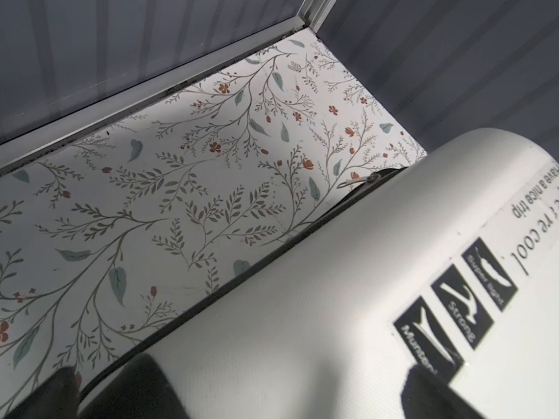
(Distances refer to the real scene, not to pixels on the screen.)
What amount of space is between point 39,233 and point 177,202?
12.8 cm

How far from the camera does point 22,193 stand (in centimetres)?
27.2

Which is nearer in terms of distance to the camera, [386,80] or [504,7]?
[504,7]

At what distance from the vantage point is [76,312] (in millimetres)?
259

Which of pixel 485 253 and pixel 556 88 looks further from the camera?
pixel 556 88

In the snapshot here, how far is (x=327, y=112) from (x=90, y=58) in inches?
12.81

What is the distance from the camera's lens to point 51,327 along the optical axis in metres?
0.247

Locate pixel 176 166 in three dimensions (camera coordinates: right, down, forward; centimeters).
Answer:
(-11.6, -4.5, 35.4)

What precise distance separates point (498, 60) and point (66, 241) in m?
0.603

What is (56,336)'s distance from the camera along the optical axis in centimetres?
24.6

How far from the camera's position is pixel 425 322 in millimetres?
136

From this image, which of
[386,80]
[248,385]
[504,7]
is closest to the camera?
[248,385]

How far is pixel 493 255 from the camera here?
16.4cm

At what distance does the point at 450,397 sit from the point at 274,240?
0.963 feet

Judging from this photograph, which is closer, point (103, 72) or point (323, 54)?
point (103, 72)

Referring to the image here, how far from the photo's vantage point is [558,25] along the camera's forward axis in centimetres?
45.9

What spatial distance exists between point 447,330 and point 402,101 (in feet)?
1.826

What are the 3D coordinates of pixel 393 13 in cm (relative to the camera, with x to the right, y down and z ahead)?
(18.2, -30.1, 55.6)

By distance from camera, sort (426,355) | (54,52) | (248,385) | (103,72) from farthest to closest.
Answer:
(103,72) → (54,52) → (426,355) → (248,385)

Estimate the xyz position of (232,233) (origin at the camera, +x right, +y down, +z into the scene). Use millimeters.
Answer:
(-52, 24, 354)

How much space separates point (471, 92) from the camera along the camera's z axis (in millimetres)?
554

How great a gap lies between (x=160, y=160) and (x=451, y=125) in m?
0.496

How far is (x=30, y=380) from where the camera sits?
0.229 meters
